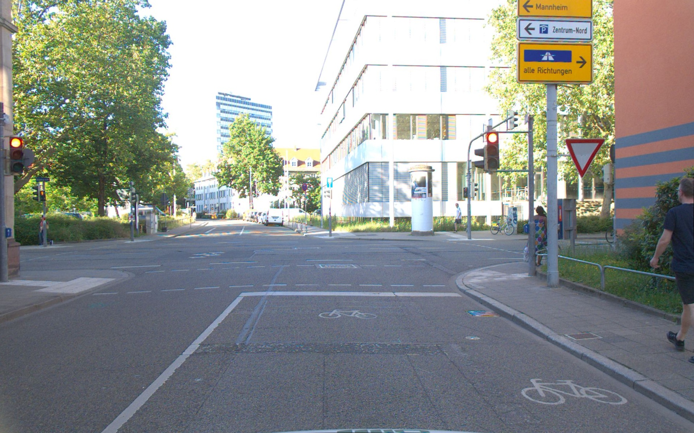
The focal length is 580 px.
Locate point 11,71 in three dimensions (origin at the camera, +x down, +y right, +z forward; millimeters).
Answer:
(-3347, -8467, 14489)

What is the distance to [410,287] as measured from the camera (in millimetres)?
12311

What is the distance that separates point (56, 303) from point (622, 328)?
9.71m

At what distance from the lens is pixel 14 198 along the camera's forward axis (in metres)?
14.6

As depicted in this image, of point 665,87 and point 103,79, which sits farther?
point 103,79

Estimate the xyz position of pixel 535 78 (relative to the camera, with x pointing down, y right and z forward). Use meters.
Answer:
(-2.46, 3.49, 11.14)

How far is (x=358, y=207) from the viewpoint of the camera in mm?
52584

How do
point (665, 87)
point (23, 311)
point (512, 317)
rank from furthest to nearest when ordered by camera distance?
1. point (665, 87)
2. point (23, 311)
3. point (512, 317)

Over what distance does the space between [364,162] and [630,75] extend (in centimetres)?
3231

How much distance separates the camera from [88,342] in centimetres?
748

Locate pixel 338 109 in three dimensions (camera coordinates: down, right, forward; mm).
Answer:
(-11479, -1657, 67899)

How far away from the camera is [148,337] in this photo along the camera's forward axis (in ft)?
24.9

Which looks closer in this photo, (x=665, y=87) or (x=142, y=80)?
(x=665, y=87)

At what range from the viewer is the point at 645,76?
1591cm

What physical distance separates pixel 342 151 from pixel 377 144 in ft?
65.8

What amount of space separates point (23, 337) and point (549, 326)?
723 cm

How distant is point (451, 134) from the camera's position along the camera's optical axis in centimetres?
4808

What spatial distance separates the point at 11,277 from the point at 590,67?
13.8 m

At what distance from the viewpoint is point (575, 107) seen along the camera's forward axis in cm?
3775

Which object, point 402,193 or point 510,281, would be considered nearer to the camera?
point 510,281

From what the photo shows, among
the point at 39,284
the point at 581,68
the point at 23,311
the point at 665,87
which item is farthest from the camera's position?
the point at 665,87

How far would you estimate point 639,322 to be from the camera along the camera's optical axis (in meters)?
7.81

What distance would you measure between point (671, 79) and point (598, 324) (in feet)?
31.8
